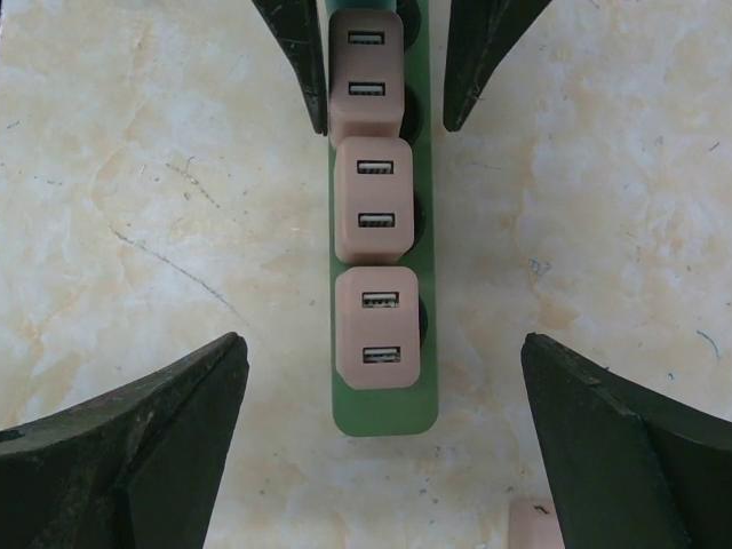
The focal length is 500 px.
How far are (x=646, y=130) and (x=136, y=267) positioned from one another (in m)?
0.265

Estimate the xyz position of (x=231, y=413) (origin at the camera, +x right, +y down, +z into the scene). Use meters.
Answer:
(-0.037, 0.039, 0.139)

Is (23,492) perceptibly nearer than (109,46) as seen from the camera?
Yes

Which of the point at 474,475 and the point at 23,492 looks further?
the point at 474,475

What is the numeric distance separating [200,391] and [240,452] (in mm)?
133

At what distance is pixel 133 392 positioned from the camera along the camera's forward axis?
0.330 ft

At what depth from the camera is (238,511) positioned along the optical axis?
0.233 metres

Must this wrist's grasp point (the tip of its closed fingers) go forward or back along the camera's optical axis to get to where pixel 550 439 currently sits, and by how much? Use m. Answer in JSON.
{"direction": "back", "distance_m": 0.028}

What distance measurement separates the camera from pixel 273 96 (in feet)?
0.804

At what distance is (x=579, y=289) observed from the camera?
0.797ft

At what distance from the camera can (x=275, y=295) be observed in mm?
239

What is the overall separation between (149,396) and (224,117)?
17.9 centimetres

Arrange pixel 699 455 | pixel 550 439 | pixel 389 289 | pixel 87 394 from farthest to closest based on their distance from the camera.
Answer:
1. pixel 87 394
2. pixel 389 289
3. pixel 550 439
4. pixel 699 455

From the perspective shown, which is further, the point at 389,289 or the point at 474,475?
the point at 474,475

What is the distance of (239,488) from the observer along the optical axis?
234 millimetres

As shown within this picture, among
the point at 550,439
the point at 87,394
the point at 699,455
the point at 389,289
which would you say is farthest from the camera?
the point at 87,394

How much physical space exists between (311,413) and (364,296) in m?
0.098

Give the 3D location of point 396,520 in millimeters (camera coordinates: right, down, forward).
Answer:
(15, 118, 234)

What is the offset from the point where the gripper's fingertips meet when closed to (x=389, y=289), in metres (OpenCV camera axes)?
(0.001, -0.016, 0.014)

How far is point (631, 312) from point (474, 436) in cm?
10.2

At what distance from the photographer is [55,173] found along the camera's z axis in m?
0.240

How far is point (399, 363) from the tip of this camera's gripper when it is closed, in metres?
0.015

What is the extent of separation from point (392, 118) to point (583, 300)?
14.2 centimetres

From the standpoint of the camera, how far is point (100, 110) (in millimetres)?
243

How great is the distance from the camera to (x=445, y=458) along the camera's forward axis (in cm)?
23.7

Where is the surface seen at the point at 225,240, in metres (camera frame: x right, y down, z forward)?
(-0.066, -0.016, 0.240)

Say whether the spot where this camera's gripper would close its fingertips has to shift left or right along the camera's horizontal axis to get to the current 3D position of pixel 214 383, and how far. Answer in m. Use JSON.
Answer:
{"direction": "left", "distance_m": 0.044}
